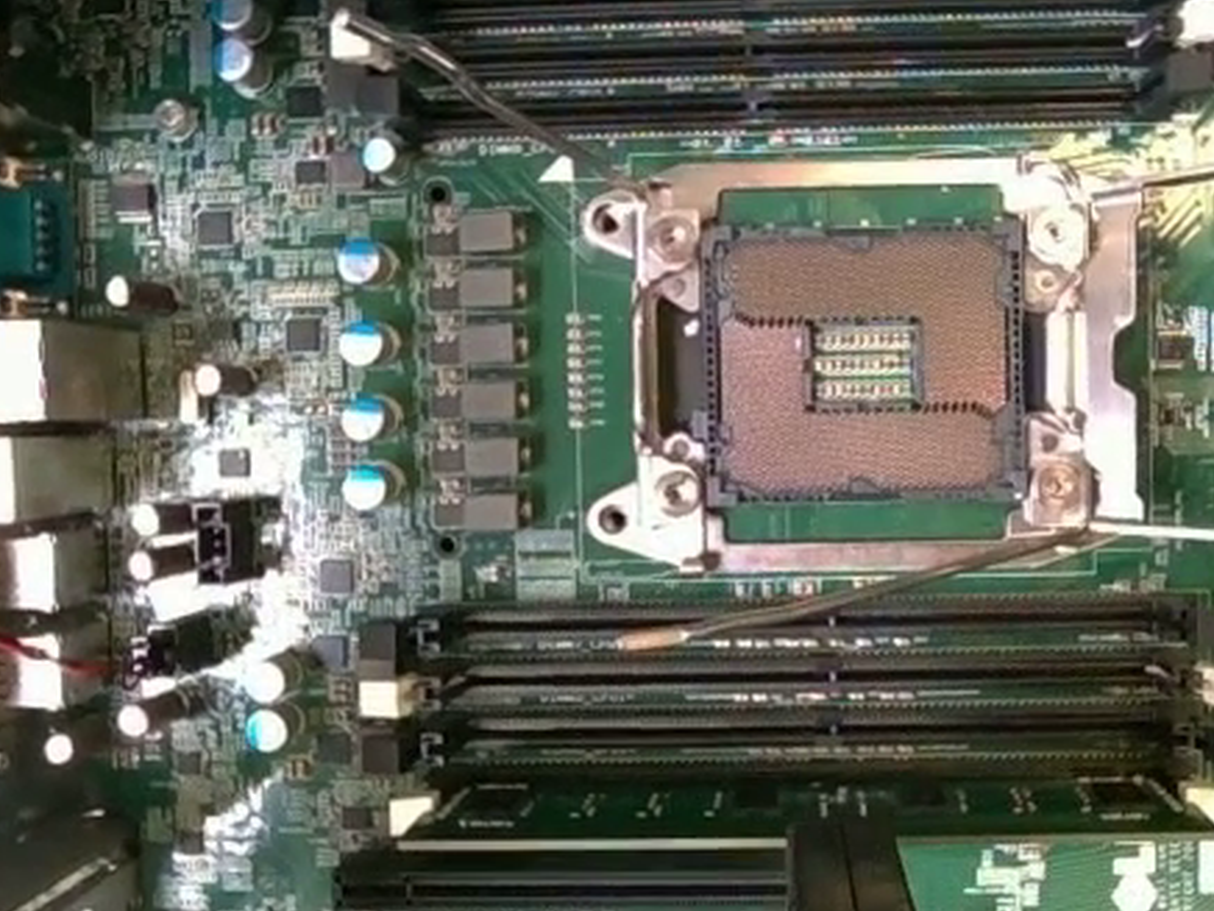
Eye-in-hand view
In the real world, how wide is the empty processor socket located at (x=867, y=360) in cm?
Answer: 5.6 cm.
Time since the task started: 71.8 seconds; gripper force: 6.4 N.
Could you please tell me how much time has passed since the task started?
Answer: 71.8 seconds
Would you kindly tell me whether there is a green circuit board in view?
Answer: Yes, there is a green circuit board in view.
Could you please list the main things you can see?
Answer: Circuit board, processor socket, metal levers, memory slots, capacitors, chips
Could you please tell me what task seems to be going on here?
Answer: Working on a computer motherboard
